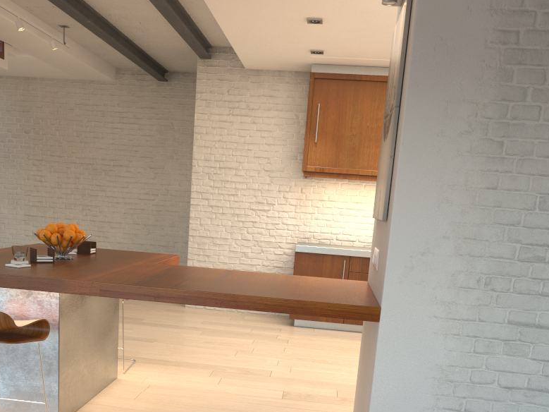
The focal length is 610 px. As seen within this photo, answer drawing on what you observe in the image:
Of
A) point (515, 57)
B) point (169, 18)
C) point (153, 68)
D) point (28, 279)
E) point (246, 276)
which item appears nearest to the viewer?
point (515, 57)

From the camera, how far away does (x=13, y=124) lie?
928cm

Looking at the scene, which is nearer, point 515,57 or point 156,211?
point 515,57

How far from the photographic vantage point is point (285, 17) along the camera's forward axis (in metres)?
5.34

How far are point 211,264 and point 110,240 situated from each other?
7.84ft

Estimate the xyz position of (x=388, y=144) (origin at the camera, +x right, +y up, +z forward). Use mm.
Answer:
(554, 285, 3138)

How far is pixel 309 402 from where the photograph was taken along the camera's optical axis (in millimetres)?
4162

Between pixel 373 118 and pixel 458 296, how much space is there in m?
4.26

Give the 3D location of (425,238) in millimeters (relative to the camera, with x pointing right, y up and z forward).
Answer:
(685, -150, 2851)

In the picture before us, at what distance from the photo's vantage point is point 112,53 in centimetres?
818

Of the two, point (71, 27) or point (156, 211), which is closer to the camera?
point (71, 27)

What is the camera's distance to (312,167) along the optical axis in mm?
6902

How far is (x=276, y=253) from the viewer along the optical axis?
7.39 metres

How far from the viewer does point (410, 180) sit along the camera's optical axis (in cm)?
286

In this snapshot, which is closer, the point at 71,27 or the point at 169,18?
the point at 169,18

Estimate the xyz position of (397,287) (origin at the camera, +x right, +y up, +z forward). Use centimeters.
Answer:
(57, -38, 286)

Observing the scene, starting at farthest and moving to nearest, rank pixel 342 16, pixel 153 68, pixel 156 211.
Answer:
1. pixel 156 211
2. pixel 153 68
3. pixel 342 16

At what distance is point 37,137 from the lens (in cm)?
925

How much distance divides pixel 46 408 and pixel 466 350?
2216 millimetres

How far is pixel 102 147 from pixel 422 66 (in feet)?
23.1

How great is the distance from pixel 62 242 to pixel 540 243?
2.69m

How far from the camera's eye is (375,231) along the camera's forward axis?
3.64 m

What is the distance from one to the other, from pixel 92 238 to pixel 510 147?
24.4ft
